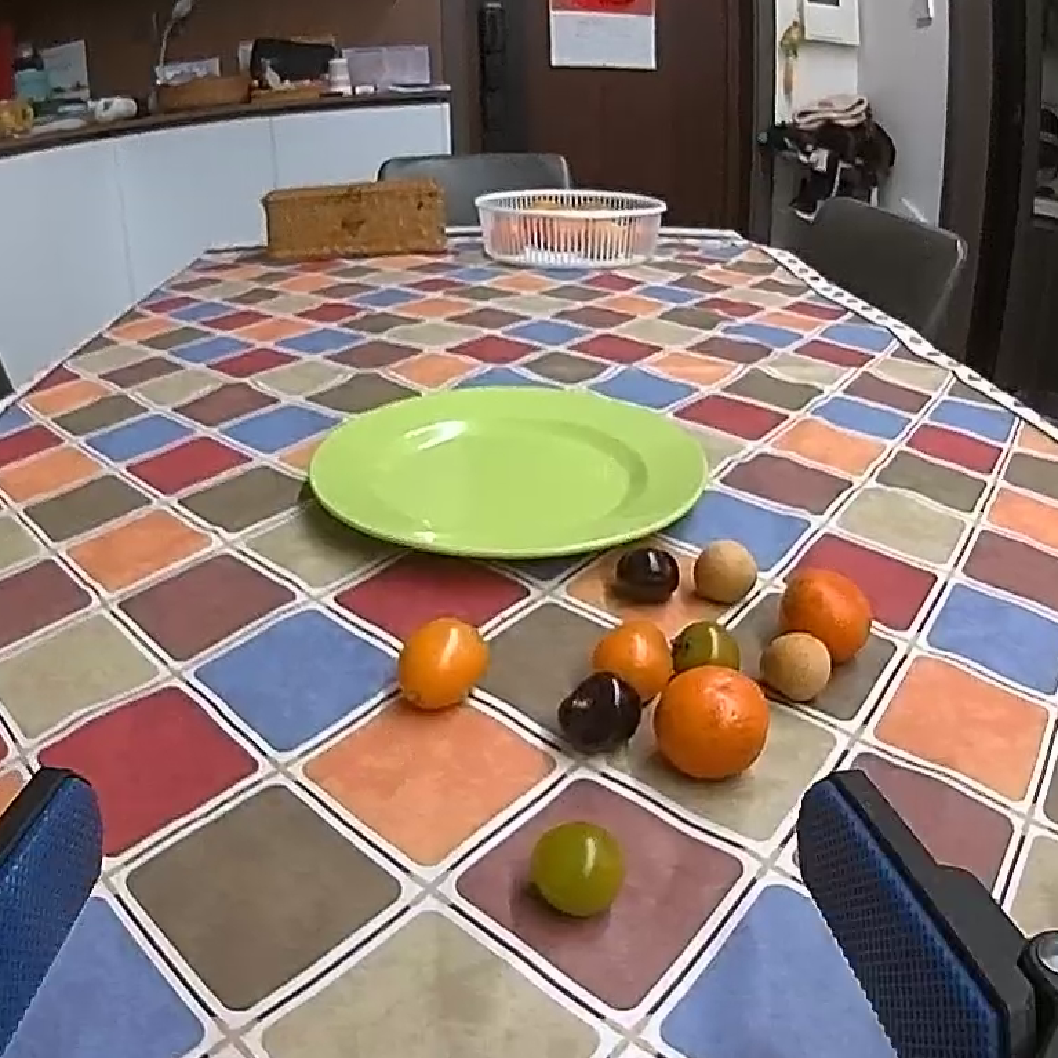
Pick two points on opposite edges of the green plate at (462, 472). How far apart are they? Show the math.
Physical size ≈ 21.7 cm
Edges: (311, 473), (705, 473)
Apparent size = 705 − 311 = 394 px
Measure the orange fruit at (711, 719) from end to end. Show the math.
Physical size ≈ 3.8 cm
Edges: (711, 666), (711, 780)
Apparent size = 780 − 666 = 114 px
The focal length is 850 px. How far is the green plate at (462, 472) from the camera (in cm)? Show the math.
Depth = focal length × physical size / apparent size = 850 × 21.7 / 394 = 46.8 cm
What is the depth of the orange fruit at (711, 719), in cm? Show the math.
Depth = focal length × physical size / apparent size = 850 × 3.8 / 114 = 28.3 cm
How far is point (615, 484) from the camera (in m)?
0.473
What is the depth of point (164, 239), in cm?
211.0
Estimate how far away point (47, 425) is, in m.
0.623
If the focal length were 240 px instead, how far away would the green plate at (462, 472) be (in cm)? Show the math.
Depth = focal length × physical size / apparent size = 240 × 21.7 / 394 = 13.2 cm
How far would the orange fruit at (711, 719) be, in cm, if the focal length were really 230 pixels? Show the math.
Depth = focal length × physical size / apparent size = 230 × 3.8 / 114 = 7.7 cm
